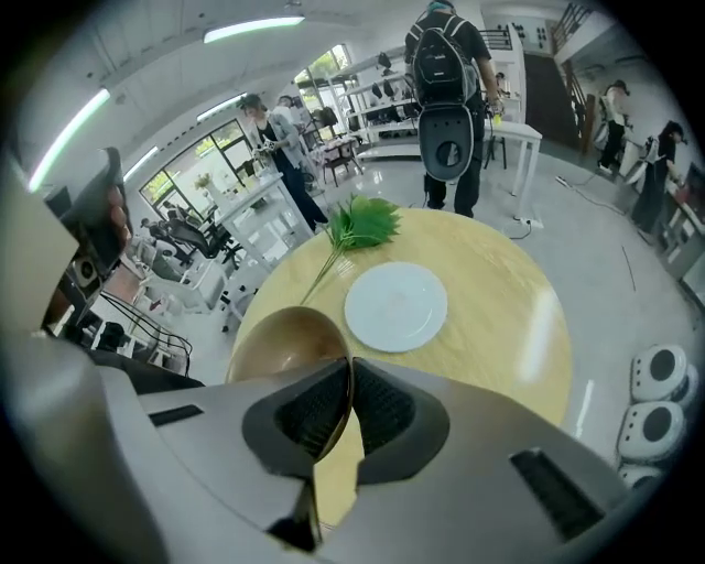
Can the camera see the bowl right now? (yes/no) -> Yes.
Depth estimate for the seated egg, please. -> I'd need a view that shows the seated egg, and this one doesn't.
